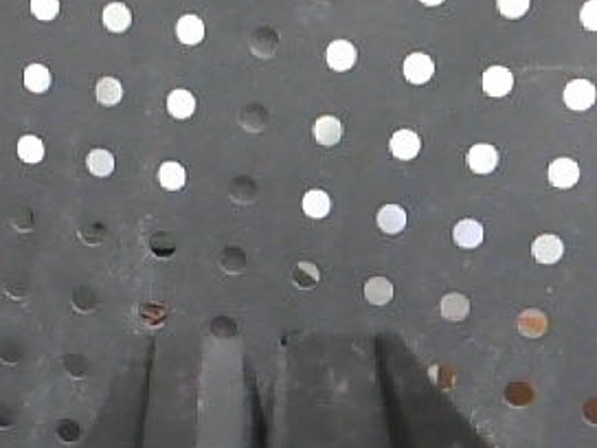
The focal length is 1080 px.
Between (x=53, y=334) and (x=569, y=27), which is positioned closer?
(x=569, y=27)

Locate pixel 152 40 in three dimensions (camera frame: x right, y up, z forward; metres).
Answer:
(-0.031, 0.039, 0.227)

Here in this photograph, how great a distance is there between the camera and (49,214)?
0.24 m

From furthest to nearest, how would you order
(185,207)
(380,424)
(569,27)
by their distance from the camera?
(185,207)
(569,27)
(380,424)

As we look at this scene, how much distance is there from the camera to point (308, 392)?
0.10 metres

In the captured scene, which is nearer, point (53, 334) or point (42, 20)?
point (42, 20)

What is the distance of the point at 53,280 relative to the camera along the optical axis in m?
0.25

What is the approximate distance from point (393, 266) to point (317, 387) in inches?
5.23

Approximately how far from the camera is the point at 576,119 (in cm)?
21.9

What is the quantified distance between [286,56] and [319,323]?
0.06 meters

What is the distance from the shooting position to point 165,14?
225 mm

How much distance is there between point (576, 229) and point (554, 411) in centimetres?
4.0

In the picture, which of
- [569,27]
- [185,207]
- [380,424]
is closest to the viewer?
[380,424]

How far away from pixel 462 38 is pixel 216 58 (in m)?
0.05

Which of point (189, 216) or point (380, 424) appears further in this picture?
point (189, 216)

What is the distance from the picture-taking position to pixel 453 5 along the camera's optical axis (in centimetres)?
21.6

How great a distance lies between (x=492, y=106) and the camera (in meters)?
0.22

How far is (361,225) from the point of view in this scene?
9.12 inches

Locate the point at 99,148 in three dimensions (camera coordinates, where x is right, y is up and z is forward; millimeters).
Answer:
(-43, 17, 236)

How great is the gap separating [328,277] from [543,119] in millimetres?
56

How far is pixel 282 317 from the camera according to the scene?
24.0cm

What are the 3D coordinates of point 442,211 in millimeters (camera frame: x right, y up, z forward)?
(30, 3, 228)

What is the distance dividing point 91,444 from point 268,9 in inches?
5.60
